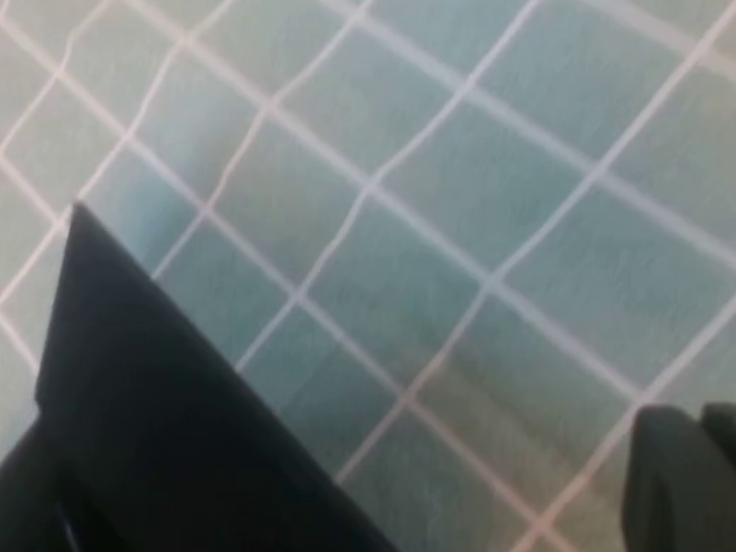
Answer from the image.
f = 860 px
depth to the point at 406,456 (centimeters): 25.2
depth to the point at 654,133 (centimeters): 25.4
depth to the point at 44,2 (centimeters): 40.5
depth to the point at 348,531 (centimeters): 18.5
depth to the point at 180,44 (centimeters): 35.6
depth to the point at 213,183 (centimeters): 32.3
